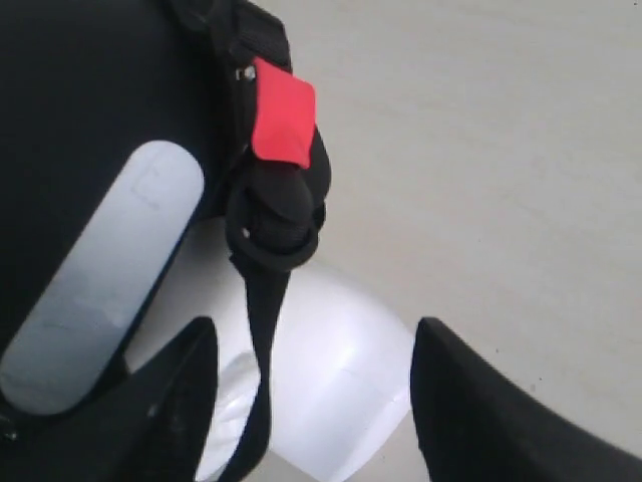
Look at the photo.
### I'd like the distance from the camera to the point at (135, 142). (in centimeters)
12 centimetres

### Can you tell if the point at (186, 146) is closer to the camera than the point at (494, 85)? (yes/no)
yes

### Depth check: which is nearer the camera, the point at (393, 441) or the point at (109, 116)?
the point at (109, 116)

